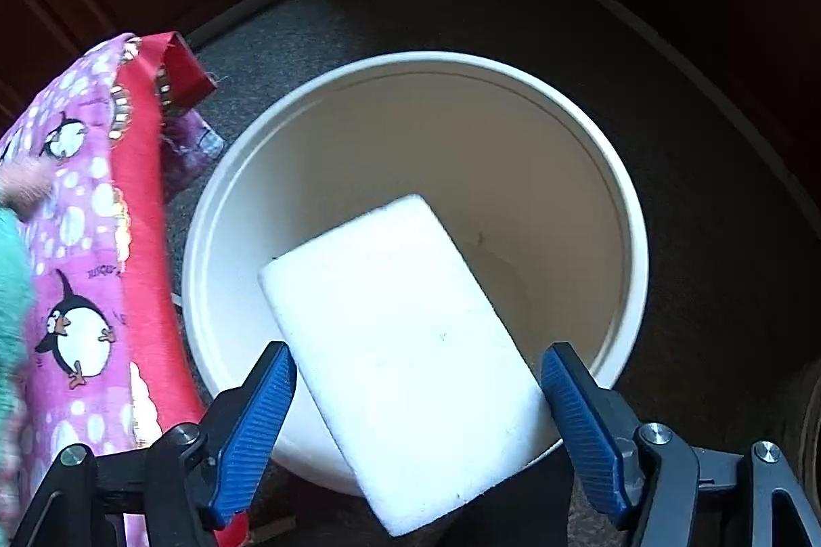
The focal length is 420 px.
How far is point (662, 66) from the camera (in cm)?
75.1
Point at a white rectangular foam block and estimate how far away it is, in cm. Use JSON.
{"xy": [433, 407], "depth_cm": 10.3}
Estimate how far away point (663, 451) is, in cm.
6.3
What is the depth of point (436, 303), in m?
0.113
